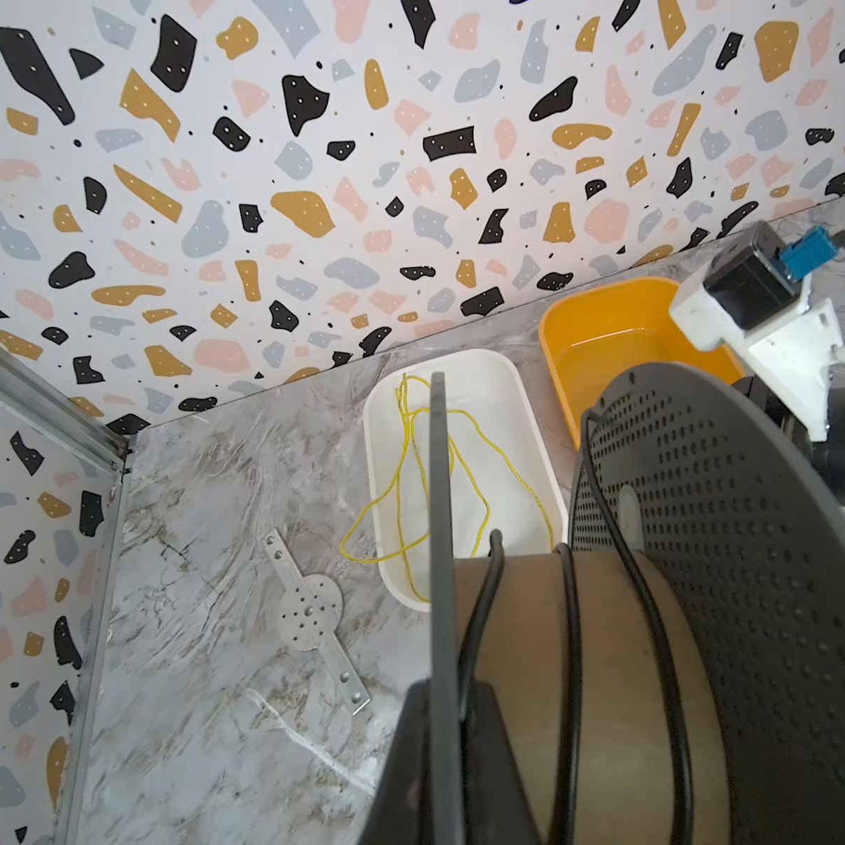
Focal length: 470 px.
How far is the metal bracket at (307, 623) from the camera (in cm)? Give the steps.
Actual size ≈ 6.2 cm
Edges: (278, 632), (341, 614)
Apparent size = √((341 - 278)² + (632 - 614)²) = 66 px
Depth = focal length × actual size / apparent size = 470 × 6.2 / 66 = 44.2 cm
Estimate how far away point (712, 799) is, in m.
0.104
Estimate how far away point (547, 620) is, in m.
0.121
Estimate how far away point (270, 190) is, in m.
0.457
